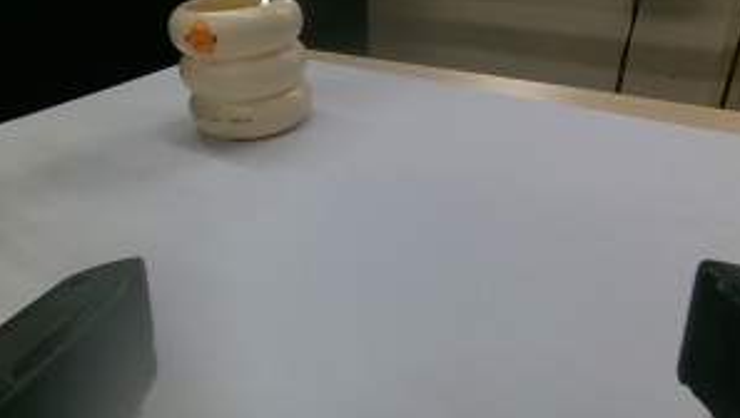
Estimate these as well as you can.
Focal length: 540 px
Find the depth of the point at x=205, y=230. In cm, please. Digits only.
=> 33
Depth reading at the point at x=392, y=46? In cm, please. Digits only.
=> 183
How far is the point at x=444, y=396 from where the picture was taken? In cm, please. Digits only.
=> 21
